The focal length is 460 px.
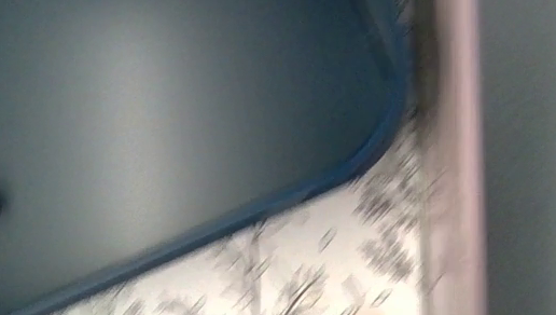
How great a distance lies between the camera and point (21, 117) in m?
0.150

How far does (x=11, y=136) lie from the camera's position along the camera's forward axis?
0.495 feet

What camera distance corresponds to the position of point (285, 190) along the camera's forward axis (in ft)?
0.437

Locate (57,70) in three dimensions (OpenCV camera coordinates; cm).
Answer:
(-6.5, -2.5, 14.8)

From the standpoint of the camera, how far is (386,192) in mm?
131

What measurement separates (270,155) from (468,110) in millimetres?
56

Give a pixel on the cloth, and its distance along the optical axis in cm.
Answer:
(300, 310), 13.5 cm

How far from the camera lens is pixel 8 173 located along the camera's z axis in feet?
0.496

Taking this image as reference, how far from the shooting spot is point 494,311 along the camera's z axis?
0.409ft

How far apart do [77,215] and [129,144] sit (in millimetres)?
28

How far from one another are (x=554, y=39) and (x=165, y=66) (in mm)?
110

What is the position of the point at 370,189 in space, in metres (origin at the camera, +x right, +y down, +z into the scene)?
(0.027, 0.009, 0.132)

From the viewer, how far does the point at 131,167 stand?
143mm

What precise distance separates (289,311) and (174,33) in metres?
0.088

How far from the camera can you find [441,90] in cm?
12.6

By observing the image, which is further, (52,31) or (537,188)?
(52,31)
